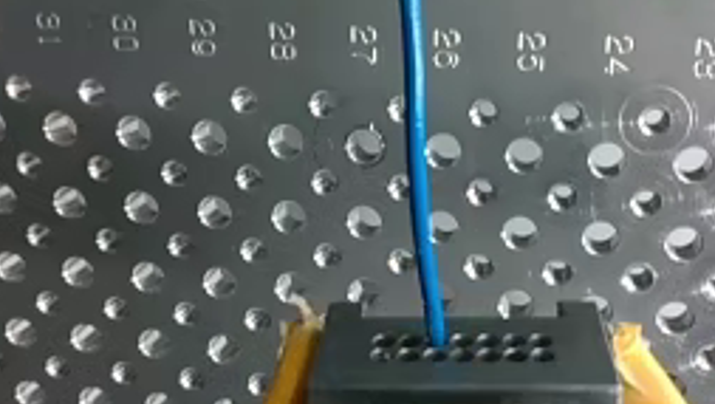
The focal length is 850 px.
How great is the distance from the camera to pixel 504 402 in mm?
99

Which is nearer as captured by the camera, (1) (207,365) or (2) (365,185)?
(2) (365,185)

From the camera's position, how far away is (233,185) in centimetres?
22.5

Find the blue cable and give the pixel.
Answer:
(419, 108)

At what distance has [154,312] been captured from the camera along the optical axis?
242 millimetres

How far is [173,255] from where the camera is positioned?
235 mm

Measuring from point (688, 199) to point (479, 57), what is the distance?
6.1cm

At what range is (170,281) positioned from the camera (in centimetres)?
23.7

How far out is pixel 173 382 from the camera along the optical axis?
0.810ft

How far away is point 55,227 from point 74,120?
0.031m

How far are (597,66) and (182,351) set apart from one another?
13.7 cm

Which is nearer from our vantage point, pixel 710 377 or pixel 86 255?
pixel 710 377

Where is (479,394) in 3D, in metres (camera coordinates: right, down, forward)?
(0.014, 0.023, 0.099)

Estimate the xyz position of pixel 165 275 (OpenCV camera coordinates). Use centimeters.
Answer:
(-5.2, 2.0, 23.7)

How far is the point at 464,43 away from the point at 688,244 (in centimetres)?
7.3

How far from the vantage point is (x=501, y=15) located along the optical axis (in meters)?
0.196

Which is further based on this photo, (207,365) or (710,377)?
(207,365)

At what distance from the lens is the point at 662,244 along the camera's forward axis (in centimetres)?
20.2
